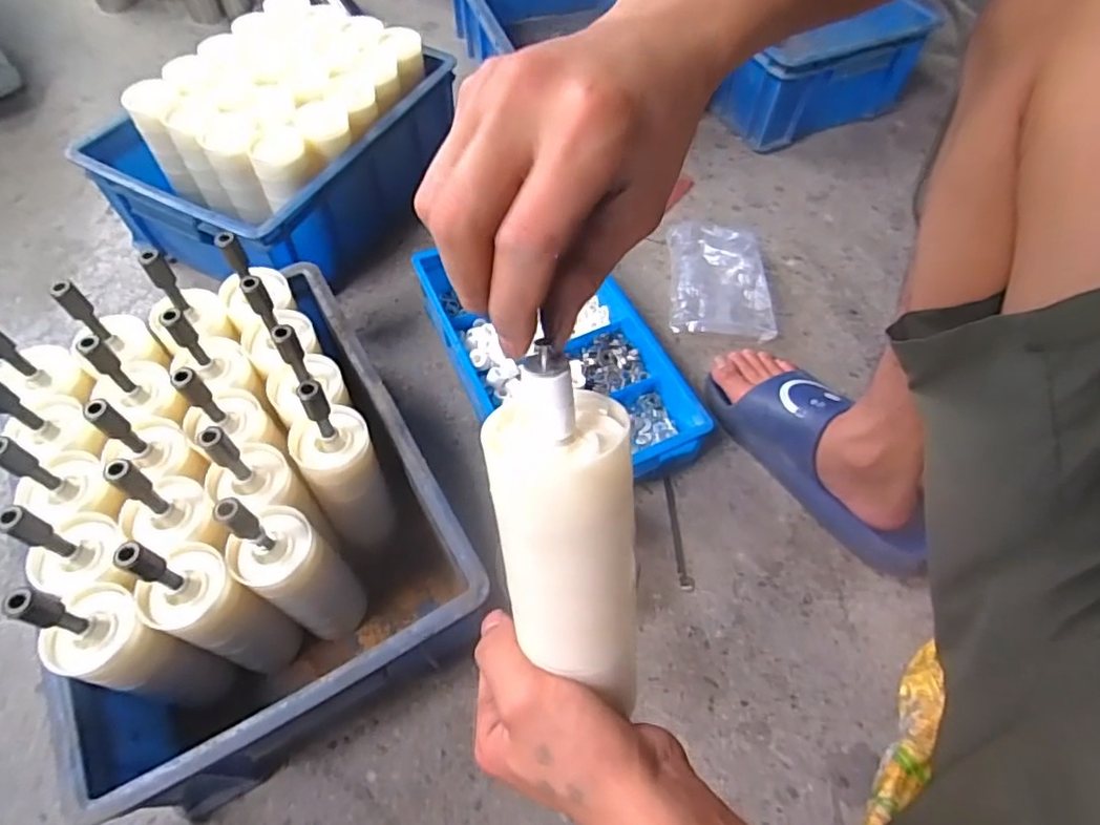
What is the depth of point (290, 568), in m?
0.48
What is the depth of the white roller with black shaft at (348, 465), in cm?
53.8
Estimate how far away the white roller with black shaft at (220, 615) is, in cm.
48.6
